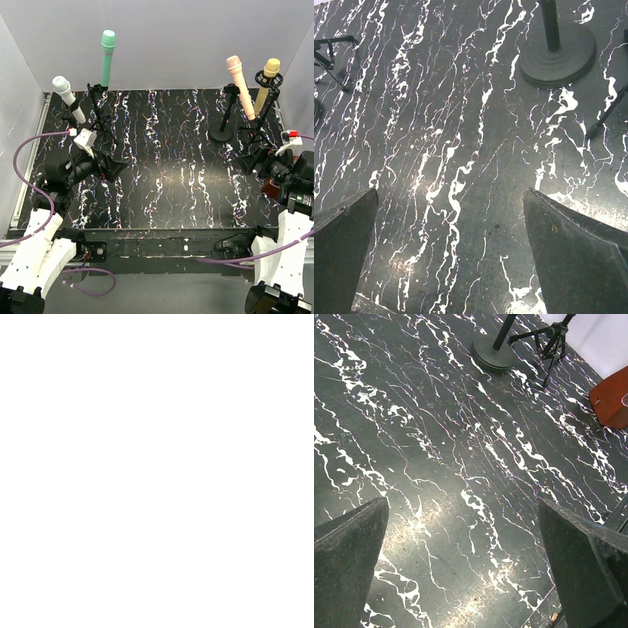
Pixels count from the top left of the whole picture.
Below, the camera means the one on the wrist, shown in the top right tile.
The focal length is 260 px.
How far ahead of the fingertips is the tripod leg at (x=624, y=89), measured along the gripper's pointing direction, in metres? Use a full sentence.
The gripper's remaining advance to be level with the tripod leg at (x=624, y=89) is 0.157 m.
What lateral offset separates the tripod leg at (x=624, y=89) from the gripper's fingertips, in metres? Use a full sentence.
The lateral move that lines the hand up with the tripod leg at (x=624, y=89) is 0.191 m right.
